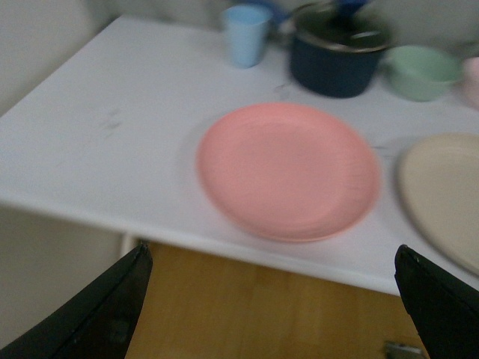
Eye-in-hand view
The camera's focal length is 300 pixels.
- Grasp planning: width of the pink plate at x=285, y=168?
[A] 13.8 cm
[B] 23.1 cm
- [B] 23.1 cm
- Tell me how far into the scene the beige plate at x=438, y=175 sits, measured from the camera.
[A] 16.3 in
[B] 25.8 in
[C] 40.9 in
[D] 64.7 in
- [A] 16.3 in
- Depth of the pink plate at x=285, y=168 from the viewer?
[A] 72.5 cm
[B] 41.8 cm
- [B] 41.8 cm
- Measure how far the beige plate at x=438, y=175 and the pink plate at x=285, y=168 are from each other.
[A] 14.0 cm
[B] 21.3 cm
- [B] 21.3 cm
